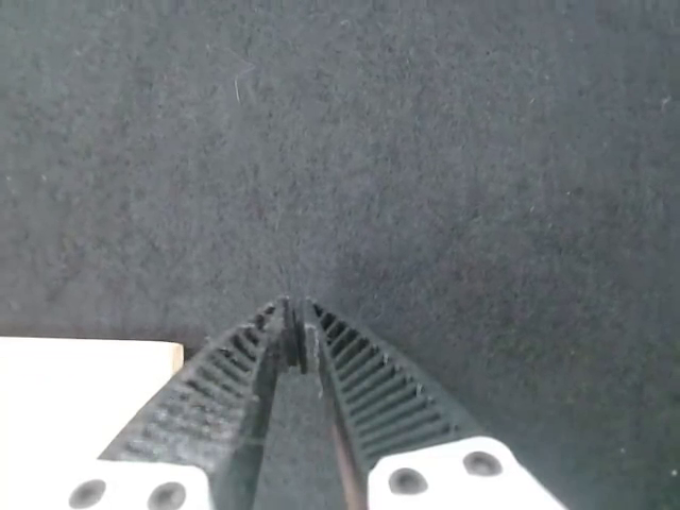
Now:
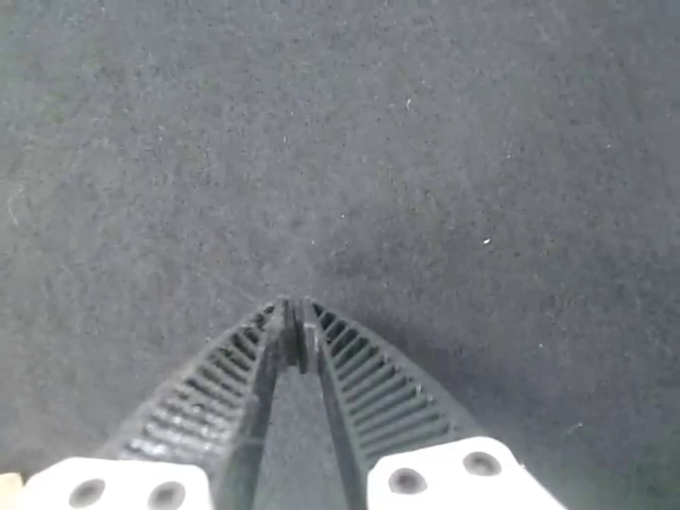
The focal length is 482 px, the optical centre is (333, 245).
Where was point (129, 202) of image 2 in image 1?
[357, 115]
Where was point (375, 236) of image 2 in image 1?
[595, 222]
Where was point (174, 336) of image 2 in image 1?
[368, 259]
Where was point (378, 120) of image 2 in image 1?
[631, 111]
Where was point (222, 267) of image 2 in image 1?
[434, 207]
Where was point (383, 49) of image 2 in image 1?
[653, 44]
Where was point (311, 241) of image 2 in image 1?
[530, 208]
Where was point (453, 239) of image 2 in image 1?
[669, 248]
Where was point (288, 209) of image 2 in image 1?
[516, 171]
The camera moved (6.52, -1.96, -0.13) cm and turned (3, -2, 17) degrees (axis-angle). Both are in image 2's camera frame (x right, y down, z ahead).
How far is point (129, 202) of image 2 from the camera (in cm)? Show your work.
Match in image 1: (357, 115)
Lens distortion: small
With the camera's turn undone = (357, 115) rotated by (-3, 2, -17) degrees = (338, 137)
Disparity in x = 338 − 129 = 209 px
Pixels from centre = 338 − 333 = 5 px
Depth = (focal length × move right − pixels from centre × move ahead) / disparity = (482 × 6.52 − 5 × (-0.13)) / 209 = (3142.64 − (-0.65)) / 209 = 3143.29 / 209 = 15.0 cm
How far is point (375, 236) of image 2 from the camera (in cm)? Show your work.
Match in image 1: (595, 222)
Lens distortion: small
With the camera's turn undone = (595, 222) rotated by (-3, 2, -17) degrees = (601, 168)
Disparity in x = 601 − 375 = 226 px
Pixels from centre = 601 − 333 = 268 px
Depth = (focal length × move right − pixels from centre × move ahead) / disparity = (482 × 6.52 − 268 × (-0.13)) / 226 = (3142.64 − (-34.84)) / 226 = 3177.48 / 226 = 14.1 cm
